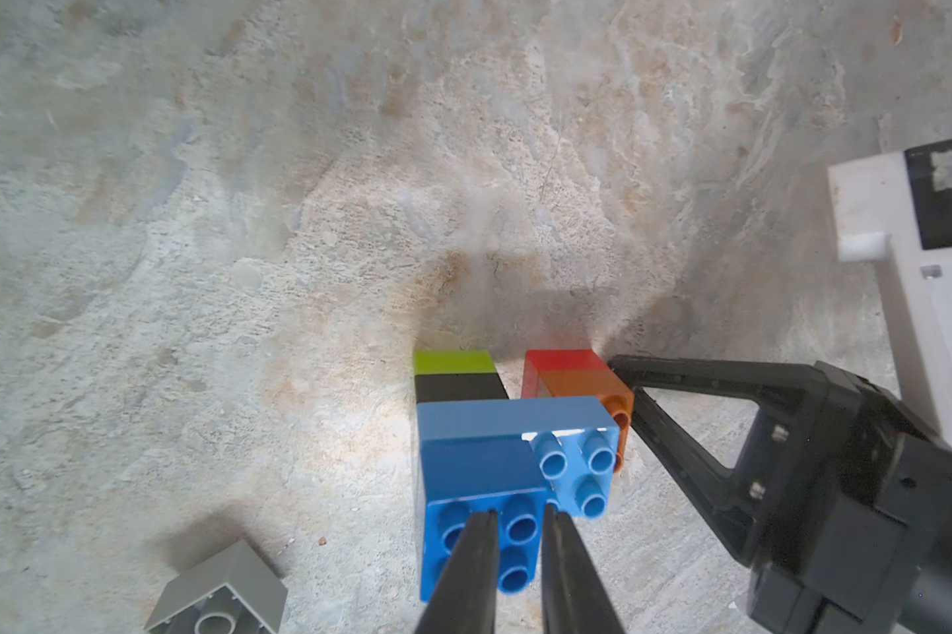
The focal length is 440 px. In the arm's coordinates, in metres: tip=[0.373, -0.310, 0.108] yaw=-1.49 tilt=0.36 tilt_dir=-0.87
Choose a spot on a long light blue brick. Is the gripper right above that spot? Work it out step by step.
Long light blue brick: pixel (511, 416)
Spot straight below the gripper: (485, 430)
Gap right in the image ≈ 0.010 m
Gap up in the image ≈ -0.002 m
Image right, in the arm's axes = (cos(yaw), sin(yaw)) = (cos(-1.49), sin(-1.49)) = (0.081, -0.997)
Image up, in the arm's axes = (-sin(yaw), cos(yaw)) = (0.997, 0.081)
Move = gap right * image right + gap up * image up = 0.010 * (0.081, -0.997) + (-0.002) * (0.997, 0.081) = (-0.001, -0.010) m
Goal = tip + move = (0.373, -0.310) + (-0.001, -0.010) = (0.372, -0.320) m
Length of the move = sqrt((-0.001)^2 + (-0.010)^2) = 0.010 m
Lined up (within 0.02 m)? 0.010 < 0.02, so yes
